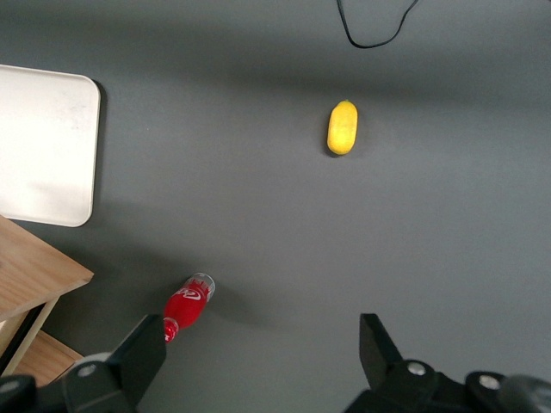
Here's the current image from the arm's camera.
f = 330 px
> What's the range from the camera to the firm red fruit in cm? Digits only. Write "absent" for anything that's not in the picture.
absent
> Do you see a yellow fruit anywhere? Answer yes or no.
Yes
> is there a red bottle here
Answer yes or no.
Yes
